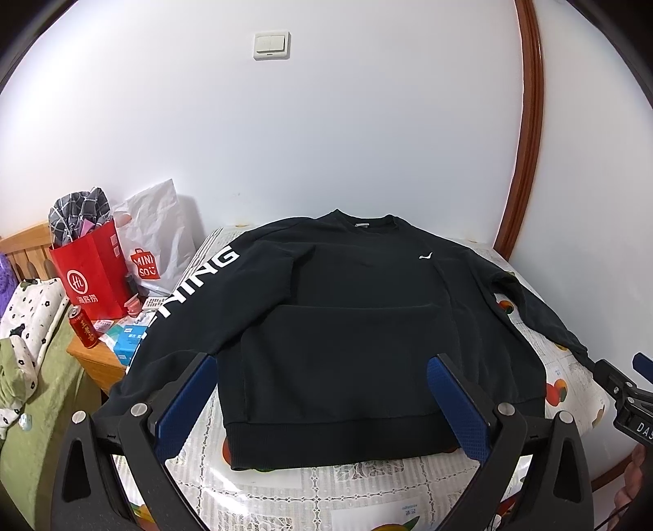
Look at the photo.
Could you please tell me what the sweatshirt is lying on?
It is lying on a surface covered with a pale, fruit-patterned cloth.

The white plastic bag located at (155, 253) or the black long-sleeved sweatshirt located at (359, 327), farther from camera?
white plastic bag

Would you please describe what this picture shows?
A black long-sleeved sweatshirt is laid out flat between two dark gripper arms with blue pads, with red and white bags, a drink can and part of a bed off to the left.

is the point at (286, 399) behind the fruit-print cloth located at (367, 490) depth-wise
Return a boolean.
true

Tell me the distance from the camera to the point at (282, 358). Use cm. Just the number.
32.0

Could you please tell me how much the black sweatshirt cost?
I'm afraid the photo can't tell me what the sweatshirt cost.

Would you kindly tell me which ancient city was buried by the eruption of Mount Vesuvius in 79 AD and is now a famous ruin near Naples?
That city was Pompeii.

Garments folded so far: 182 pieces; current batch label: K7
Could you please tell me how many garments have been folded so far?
So far, 182 pieces have been folded.

What's the range from the camera to the point at (344, 125)? Use cm. Just the number.
55.2

